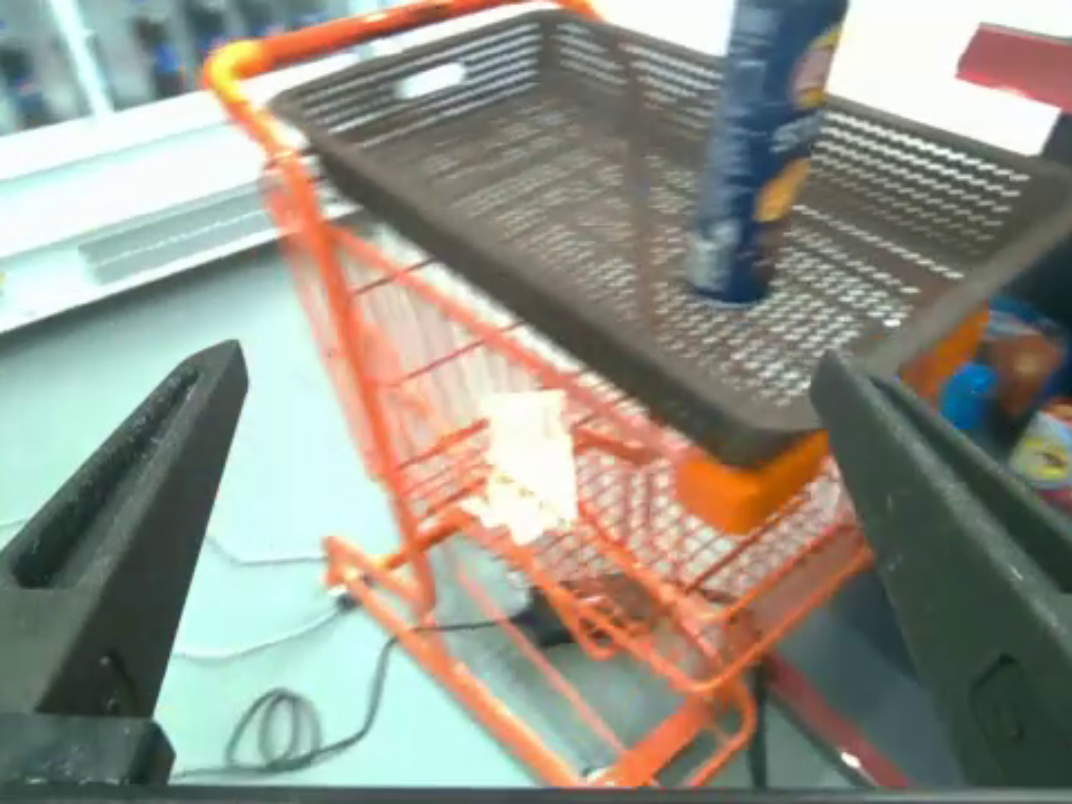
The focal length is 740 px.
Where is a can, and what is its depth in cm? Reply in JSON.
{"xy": [767, 126], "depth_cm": 42.7}
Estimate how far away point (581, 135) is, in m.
0.71
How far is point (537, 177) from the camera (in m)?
0.66
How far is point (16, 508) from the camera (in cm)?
136.5
